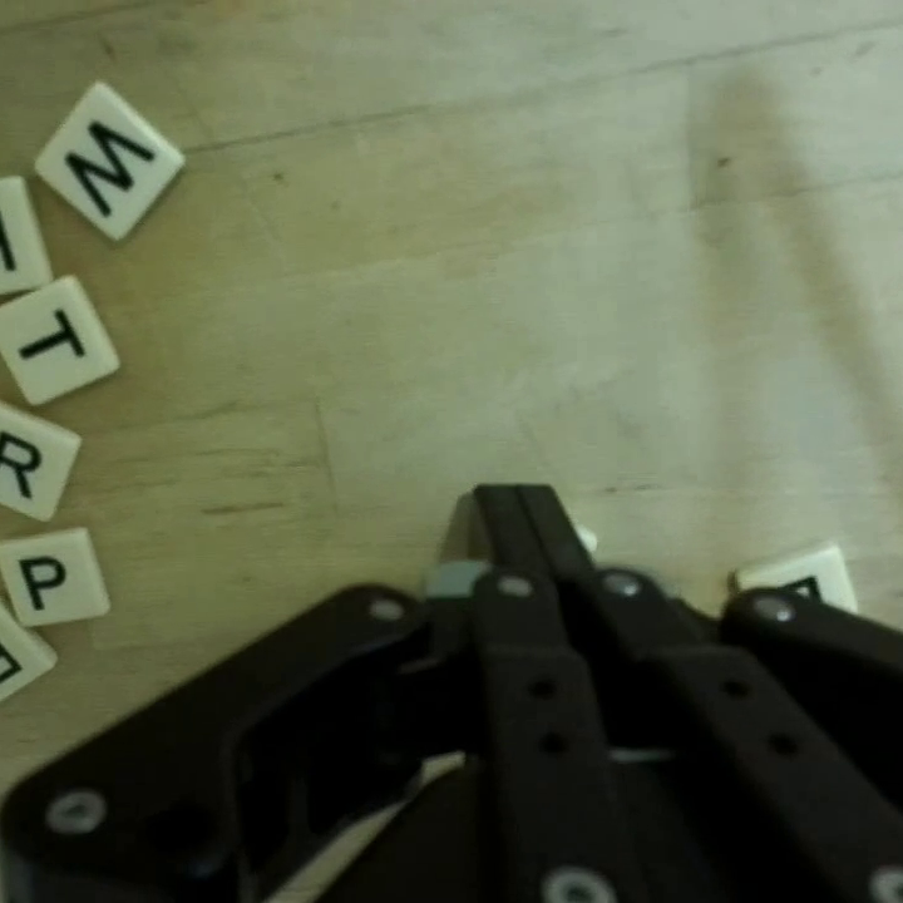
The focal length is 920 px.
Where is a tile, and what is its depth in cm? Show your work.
Pixel: (110, 164)
Edge pixels: (63, 123), (155, 201)
Span in the image = sqrt((155 - 63)^2 + (201 - 123)^2) = 121 px
Real span ≈ 1.9 cm
Distance from the camera = focal length * real span / span in the image = 920 * 1.9 / 121 = 14.4 cm
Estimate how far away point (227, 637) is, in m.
0.189
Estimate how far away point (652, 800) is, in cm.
8.9
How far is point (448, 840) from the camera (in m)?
0.084
